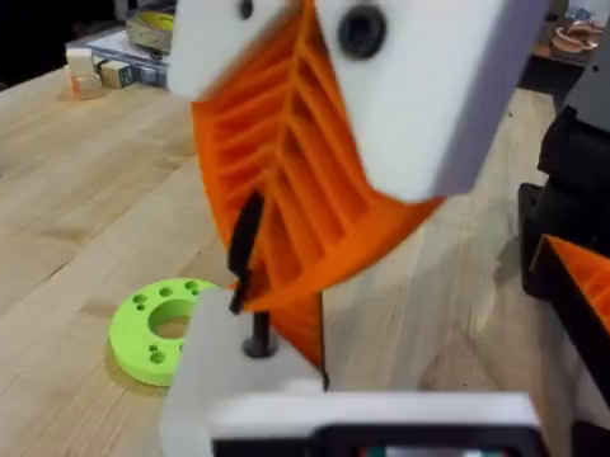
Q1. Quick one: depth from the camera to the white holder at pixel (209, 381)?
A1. About 11 cm

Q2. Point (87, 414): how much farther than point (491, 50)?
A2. About 20 cm

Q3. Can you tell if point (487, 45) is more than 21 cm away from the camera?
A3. No

